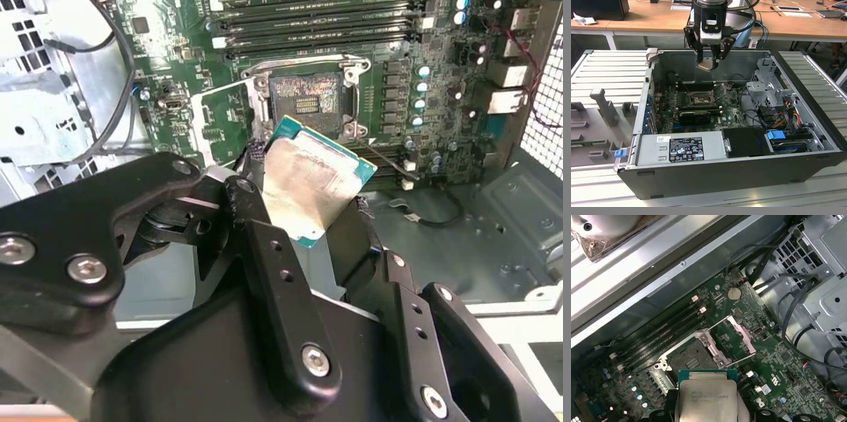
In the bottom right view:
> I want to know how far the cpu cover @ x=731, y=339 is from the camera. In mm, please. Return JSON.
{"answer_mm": 322}
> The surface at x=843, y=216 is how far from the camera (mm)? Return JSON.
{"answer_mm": 250}
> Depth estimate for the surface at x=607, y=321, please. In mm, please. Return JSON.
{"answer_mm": 170}
